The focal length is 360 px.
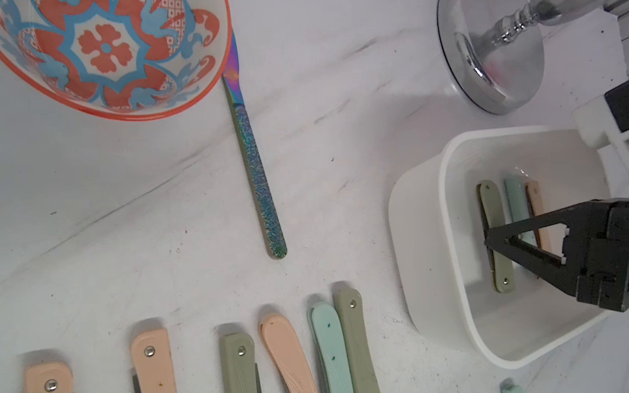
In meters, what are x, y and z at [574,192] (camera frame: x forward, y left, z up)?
(0.426, -0.261, -0.001)

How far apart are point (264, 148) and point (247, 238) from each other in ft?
0.213

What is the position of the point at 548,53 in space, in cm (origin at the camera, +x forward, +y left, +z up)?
(54.9, -29.0, 16.5)

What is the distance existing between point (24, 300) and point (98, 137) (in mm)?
95

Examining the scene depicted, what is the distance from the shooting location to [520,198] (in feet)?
1.380

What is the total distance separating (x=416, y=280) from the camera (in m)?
0.294

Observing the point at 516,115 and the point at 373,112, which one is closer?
the point at 373,112

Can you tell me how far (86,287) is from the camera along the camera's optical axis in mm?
182

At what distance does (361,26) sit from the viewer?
35.9 cm

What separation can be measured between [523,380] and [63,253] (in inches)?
16.84

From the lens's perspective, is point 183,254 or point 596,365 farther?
point 596,365

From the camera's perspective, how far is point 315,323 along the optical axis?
0.828 ft

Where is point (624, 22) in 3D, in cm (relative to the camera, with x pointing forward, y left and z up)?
(72.4, -49.2, 25.6)

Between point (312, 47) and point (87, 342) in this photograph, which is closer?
point (87, 342)

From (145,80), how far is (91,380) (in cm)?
16.7

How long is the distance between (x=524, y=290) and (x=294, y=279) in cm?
27.6

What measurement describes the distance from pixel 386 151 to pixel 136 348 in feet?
0.827

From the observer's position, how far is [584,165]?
1.354 feet

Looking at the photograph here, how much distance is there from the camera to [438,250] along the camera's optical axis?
0.884ft

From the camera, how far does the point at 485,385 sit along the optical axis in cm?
35.2

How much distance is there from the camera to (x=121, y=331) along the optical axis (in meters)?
0.187

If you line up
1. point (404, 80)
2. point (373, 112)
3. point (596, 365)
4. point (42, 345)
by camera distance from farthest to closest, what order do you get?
point (596, 365)
point (404, 80)
point (373, 112)
point (42, 345)

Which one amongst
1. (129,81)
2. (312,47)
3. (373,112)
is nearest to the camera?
(129,81)
